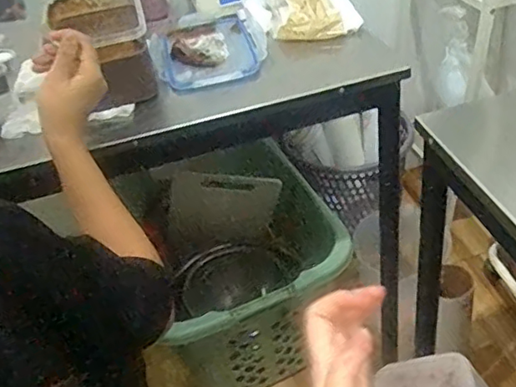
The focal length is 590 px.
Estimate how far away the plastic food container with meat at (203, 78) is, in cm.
86.6
